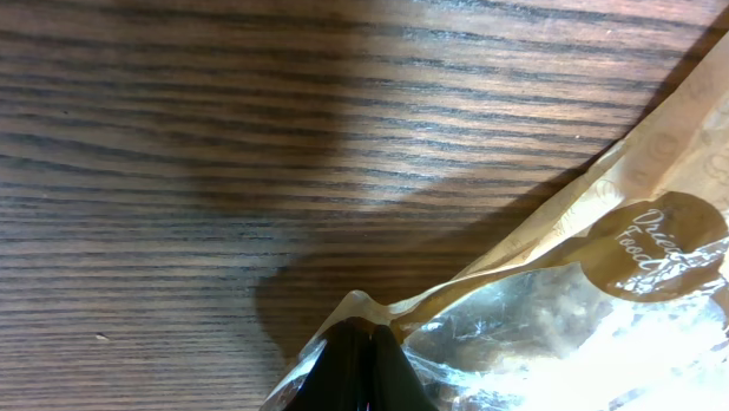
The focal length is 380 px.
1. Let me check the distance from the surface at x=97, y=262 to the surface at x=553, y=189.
The real-world distance between the surface at x=97, y=262 and the surface at x=553, y=189 is approximately 4.4in.
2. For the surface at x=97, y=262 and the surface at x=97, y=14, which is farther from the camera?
Of the surface at x=97, y=262 and the surface at x=97, y=14, the one with the larger depth is the surface at x=97, y=262.
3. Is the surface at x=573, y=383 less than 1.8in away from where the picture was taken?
No
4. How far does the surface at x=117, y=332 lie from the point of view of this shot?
Relative to the camera, the surface at x=117, y=332 sits at a depth of 4.1in.
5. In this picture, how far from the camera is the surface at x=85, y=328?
As far as I can tell, the surface at x=85, y=328 is 4.0in from the camera.
